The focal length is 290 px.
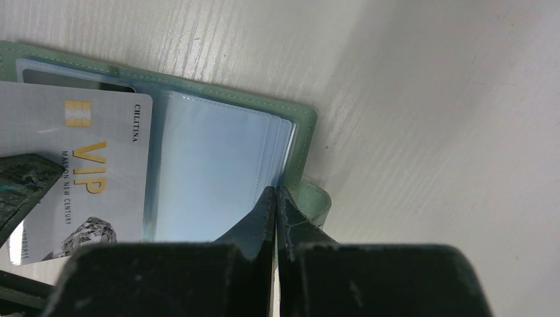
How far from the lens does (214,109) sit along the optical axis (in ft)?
0.463

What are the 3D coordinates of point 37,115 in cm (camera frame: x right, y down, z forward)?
(-9.4, -1.7, 11.0)

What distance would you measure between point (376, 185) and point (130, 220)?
13.7 cm

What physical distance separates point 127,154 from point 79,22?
69 mm

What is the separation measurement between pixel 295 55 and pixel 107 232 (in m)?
0.131

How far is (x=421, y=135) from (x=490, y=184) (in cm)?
5.1

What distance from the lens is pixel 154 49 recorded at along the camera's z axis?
14.1 centimetres

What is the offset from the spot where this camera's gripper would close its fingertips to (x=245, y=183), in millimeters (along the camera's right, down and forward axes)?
(-16, -4, 6)

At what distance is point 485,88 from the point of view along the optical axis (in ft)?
0.465

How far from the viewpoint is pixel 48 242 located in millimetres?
130

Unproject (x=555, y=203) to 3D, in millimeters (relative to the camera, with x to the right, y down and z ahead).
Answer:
(158, 25, 162)

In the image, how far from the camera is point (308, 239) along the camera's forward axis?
8.0cm

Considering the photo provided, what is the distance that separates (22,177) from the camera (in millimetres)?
109

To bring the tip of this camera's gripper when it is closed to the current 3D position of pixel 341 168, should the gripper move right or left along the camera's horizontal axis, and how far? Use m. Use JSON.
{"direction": "right", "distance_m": 0.037}

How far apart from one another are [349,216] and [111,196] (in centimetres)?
12.9

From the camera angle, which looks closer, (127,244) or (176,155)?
(127,244)

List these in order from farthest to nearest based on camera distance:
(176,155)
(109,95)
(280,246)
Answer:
(176,155)
(109,95)
(280,246)

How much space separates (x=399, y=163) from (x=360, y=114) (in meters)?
0.036

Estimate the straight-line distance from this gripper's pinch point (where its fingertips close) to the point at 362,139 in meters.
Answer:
0.054

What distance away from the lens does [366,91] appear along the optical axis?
0.473 ft

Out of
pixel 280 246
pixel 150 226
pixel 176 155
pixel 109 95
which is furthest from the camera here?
pixel 150 226

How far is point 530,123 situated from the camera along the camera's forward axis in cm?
14.7

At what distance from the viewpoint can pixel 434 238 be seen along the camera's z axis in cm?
17.3

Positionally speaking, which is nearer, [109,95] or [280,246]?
[280,246]

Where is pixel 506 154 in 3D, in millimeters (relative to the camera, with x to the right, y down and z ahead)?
(123, -3, 153)

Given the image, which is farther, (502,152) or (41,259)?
(502,152)

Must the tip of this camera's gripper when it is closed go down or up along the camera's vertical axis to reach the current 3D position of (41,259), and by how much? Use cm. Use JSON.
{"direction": "down", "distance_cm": 2.9}
